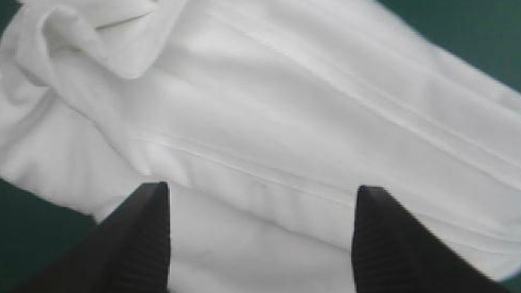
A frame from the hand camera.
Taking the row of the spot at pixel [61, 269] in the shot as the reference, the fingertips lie above it.
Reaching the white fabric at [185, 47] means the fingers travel 35mm to the left, 3mm up and 131mm forward.
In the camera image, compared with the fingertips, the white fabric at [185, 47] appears higher.
